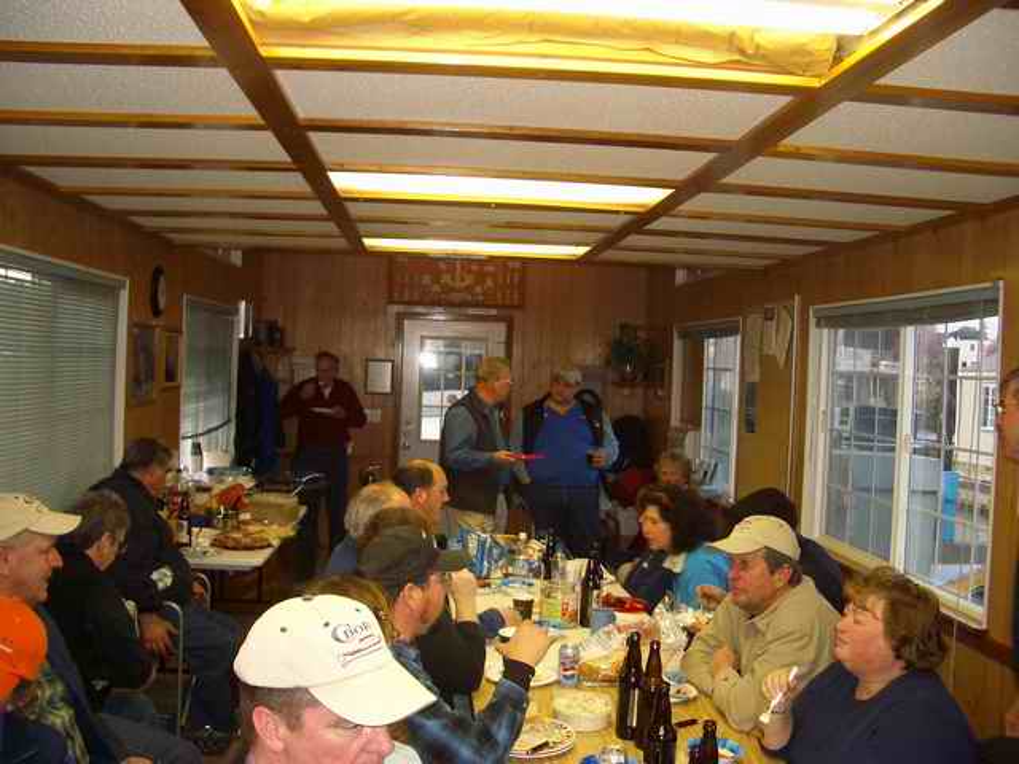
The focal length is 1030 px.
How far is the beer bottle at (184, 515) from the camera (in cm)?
469.1
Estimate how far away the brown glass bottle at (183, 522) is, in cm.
469.1
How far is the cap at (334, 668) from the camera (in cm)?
125.5
